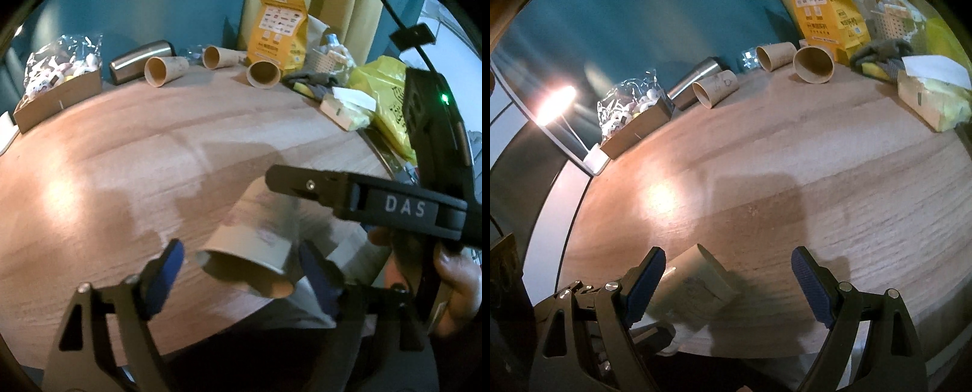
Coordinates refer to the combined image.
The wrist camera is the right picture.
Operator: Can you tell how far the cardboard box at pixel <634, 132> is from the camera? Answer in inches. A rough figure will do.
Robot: 18 in.
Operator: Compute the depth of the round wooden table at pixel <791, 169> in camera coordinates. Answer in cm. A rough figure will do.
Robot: 19 cm.
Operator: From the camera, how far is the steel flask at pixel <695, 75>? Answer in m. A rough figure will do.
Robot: 0.39 m.
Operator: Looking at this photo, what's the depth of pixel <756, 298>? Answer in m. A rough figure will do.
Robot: 0.13 m.
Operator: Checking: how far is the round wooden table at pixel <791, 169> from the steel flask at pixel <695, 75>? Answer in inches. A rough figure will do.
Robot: 15 in.
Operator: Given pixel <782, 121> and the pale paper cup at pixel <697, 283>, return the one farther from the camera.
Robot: Pixel <782, 121>.
